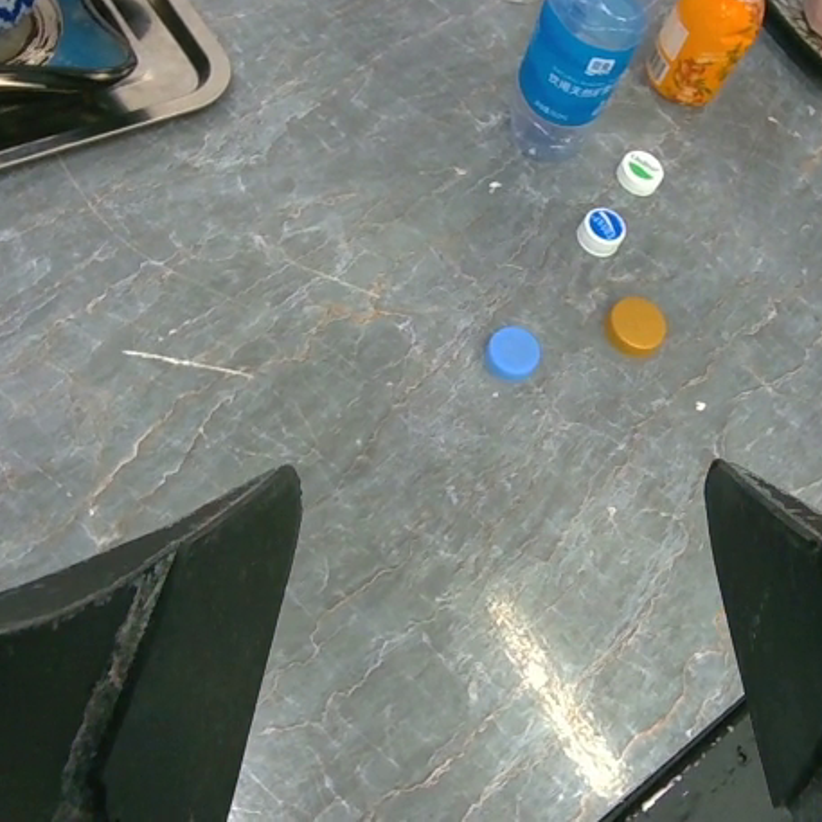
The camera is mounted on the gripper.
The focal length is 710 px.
How far off are the gripper fingertips from the blue-tinted bottle (centimeters)? Return JSON.
Answer:
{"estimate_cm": 34.6}
